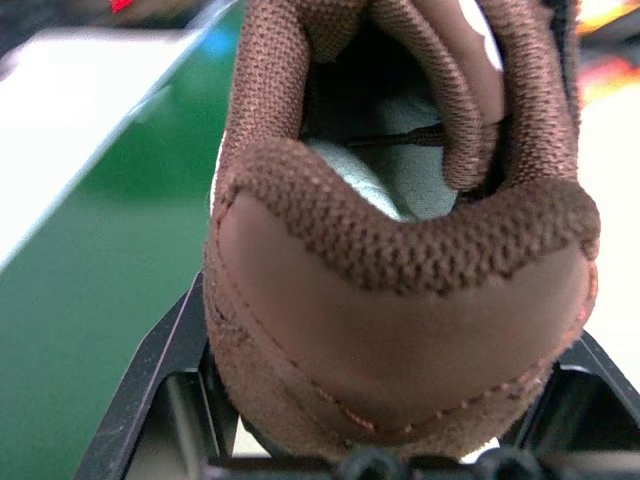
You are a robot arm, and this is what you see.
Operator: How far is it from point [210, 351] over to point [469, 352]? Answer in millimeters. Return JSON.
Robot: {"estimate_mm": 41}
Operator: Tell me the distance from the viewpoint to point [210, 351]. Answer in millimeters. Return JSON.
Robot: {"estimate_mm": 66}
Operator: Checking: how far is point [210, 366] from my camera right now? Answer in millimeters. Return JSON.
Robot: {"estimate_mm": 65}
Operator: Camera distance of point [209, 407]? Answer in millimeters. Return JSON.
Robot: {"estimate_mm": 66}
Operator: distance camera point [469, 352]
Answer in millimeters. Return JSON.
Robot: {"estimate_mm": 51}
